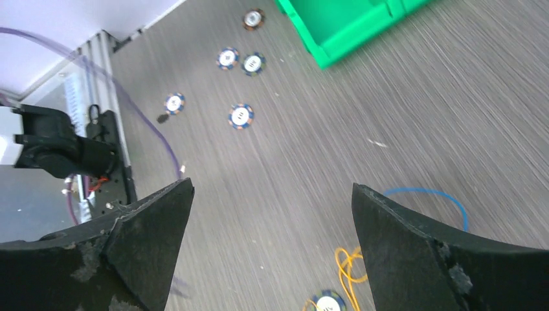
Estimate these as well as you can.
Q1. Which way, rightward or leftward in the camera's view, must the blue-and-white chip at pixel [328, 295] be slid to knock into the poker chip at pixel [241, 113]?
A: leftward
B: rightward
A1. A

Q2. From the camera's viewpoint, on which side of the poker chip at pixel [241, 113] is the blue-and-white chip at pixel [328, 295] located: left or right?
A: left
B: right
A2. B

